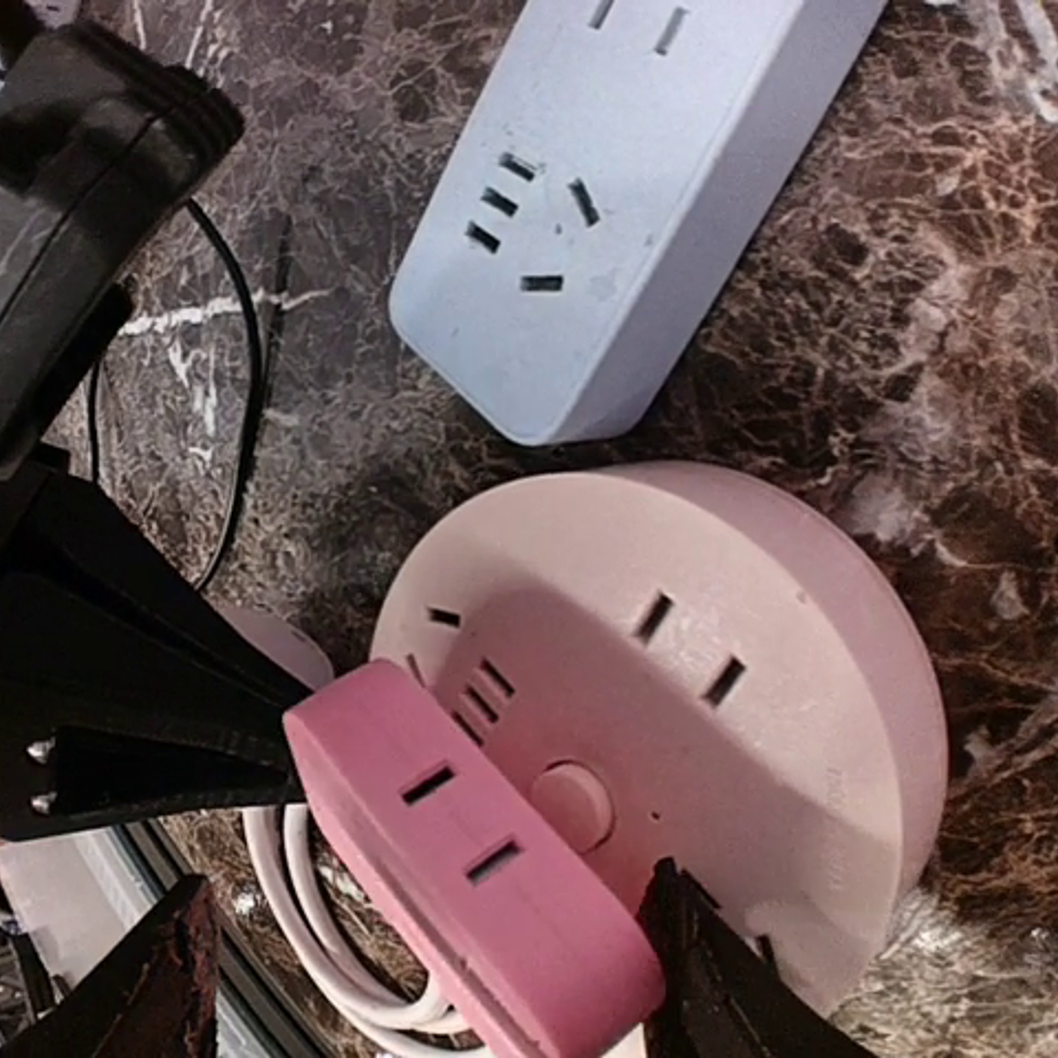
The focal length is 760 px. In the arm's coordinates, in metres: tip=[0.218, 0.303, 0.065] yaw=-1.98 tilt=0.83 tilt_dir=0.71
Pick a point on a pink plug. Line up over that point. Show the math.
Pink plug: at (541, 957)
Spot straight below the gripper: (427, 913)
Gap right in the image ≈ 0.021 m
Gap up in the image ≈ 0.005 m (measured in the arm's xy plane; from this camera angle, the point appears below the landing spot)
Image right, in the arm's axes = (cos(yaw), sin(yaw)) = (cos(-1.98), sin(-1.98)) = (-0.398, -0.917)
Image up, in the arm's axes = (-sin(yaw), cos(yaw)) = (0.917, -0.398)
Move = gap right · image right + gap up · image up = 0.021 · (-0.398, -0.917) + 0.005 · (0.917, -0.398) = (-0.004, -0.021) m
New position = tip + move = (0.218, 0.303) + (-0.004, -0.021) = (0.214, 0.282) m
Distance to move = √((-0.004)² + (-0.021)²) = 0.021 m
Lined up to begin with (within 0.02 m)? 0.021 ≥ 0.02, so no
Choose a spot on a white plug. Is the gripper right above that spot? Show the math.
White plug: at (638, 131)
Spot straight below the gripper: (427, 913)
Gap right in the image ≈ 0.015 m
Gap up in the image ≈ 0.106 m
Image right, in the arm's axes = (cos(yaw), sin(yaw)) = (cos(-1.98), sin(-1.98)) = (-0.398, -0.917)
Image up, in the arm's axes = (-sin(yaw), cos(yaw)) = (0.917, -0.398)
Move = gap right · image right + gap up · image up = 0.015 · (-0.398, -0.917) + 0.106 · (0.917, -0.398) = (0.091, -0.056) m
New position = tip + move = (0.218, 0.303) + (0.091, -0.056) = (0.309, 0.247) m
Distance to move = √(0.091² + (-0.056)²) = 0.107 m
Lined up (within 0.02 m)? 0.107 ≥ 0.02, so no
